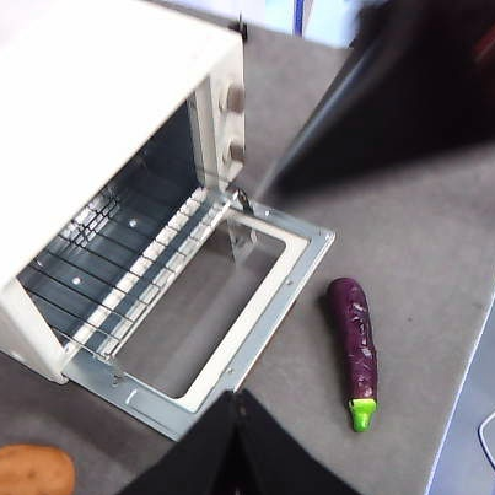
Where is the oven left-right relative to the gripper fingers, and how far? No need to be exact.

Left by 16 cm

The potato, left or right of the fingertips, and how much? No need to be exact.

Left by 19 cm

To have my jaws aim straight at the potato, which way in my camera view: up or down?

Down

Along the gripper's pointing direction, how far is the fingertip plane from the oven? No need to be exact.

Around 37 cm

Give me the range from the camera to the potato. No need to be exact.

Around 50 cm

